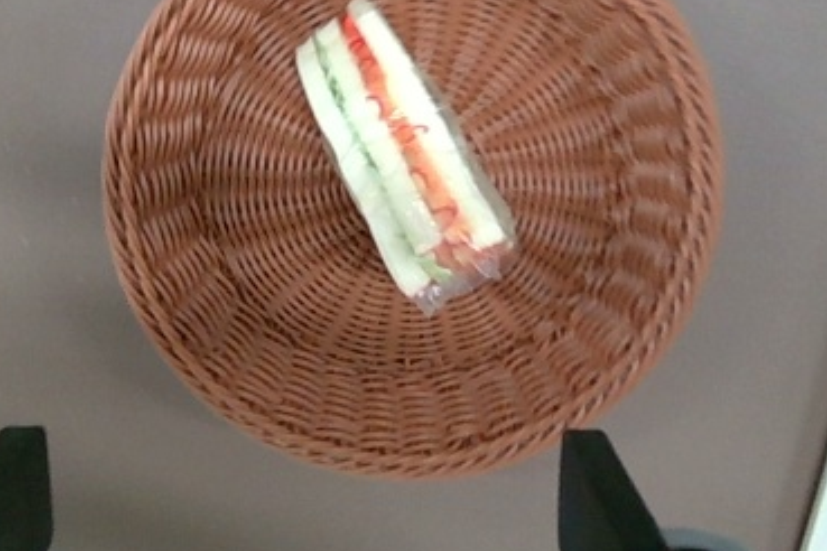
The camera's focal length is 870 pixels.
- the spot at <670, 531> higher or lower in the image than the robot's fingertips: Lower
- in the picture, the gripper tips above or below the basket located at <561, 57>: Below
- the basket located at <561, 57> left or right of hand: Right
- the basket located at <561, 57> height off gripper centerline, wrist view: 5.9 cm up
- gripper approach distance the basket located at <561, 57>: 29.4 cm
